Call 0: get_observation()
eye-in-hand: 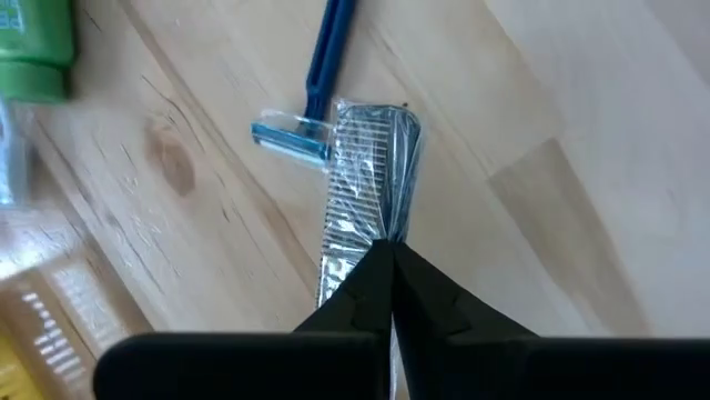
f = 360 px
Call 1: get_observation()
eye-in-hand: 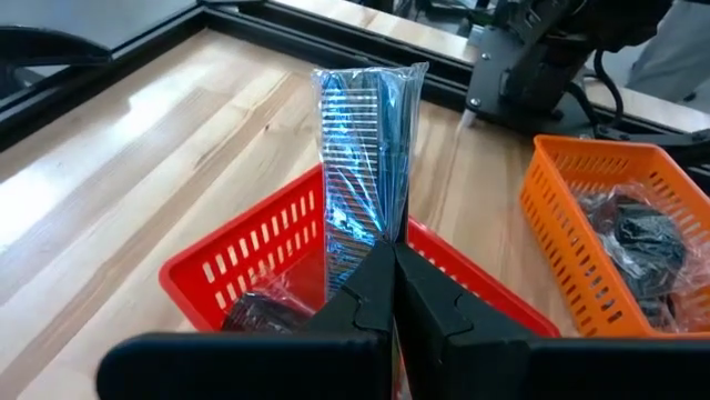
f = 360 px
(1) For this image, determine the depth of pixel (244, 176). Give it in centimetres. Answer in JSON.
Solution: {"answer_cm": 24.5}
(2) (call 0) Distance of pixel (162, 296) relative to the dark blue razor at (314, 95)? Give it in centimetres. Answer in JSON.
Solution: {"answer_cm": 12.8}
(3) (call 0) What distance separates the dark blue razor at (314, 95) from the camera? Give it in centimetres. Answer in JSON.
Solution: {"answer_cm": 14.5}
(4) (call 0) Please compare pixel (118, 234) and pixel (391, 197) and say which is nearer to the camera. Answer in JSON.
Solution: {"answer": "pixel (391, 197)"}
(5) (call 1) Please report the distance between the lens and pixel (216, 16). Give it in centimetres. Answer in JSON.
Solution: {"answer_cm": 37.7}
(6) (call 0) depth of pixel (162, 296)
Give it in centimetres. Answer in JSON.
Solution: {"answer_cm": 18.1}
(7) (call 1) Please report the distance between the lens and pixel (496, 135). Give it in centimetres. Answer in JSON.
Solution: {"answer_cm": 33.3}
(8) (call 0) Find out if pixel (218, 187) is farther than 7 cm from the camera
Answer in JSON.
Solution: {"answer": true}
